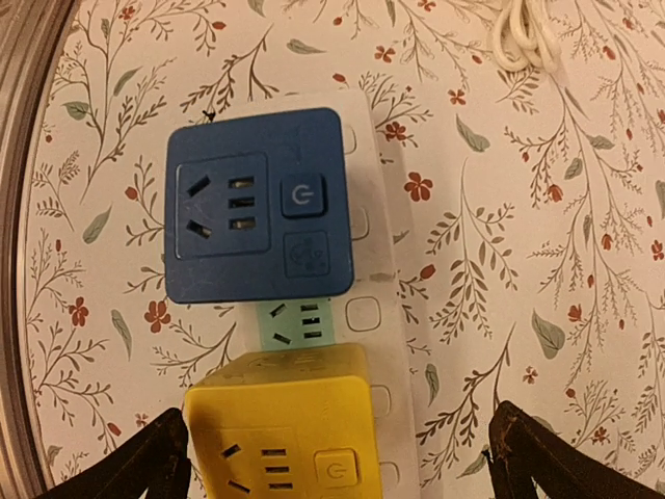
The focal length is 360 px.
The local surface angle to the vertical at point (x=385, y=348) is 90°.
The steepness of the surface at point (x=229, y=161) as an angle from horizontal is 3°.
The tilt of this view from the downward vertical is 6°.
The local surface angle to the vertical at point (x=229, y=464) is 88°.
